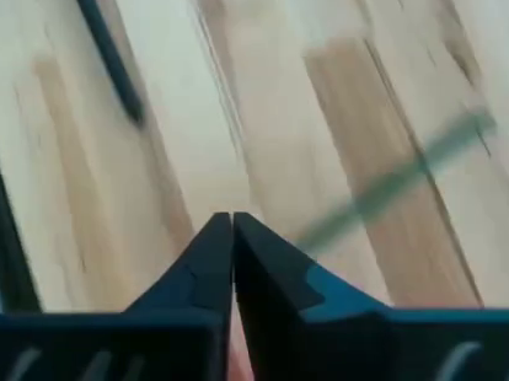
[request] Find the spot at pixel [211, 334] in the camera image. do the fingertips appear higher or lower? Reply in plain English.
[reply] The fingertips are higher in the camera image.
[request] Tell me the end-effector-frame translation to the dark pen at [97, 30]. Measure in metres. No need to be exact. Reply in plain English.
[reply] The dark pen at [97, 30] is 0.07 metres to the left, 0.05 metres up and 0.14 metres forward.
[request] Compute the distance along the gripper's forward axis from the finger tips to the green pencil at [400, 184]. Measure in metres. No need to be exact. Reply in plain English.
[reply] About 0.10 metres, forward only.
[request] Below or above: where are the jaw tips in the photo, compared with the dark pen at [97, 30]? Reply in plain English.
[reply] The jaw tips appear below the dark pen at [97, 30] in the photo.
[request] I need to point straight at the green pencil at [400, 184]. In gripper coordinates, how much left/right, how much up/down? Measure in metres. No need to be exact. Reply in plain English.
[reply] The alignment correction needed for the green pencil at [400, 184] in the end effector's frame is 0.10 metres to the right and 0.03 metres down.
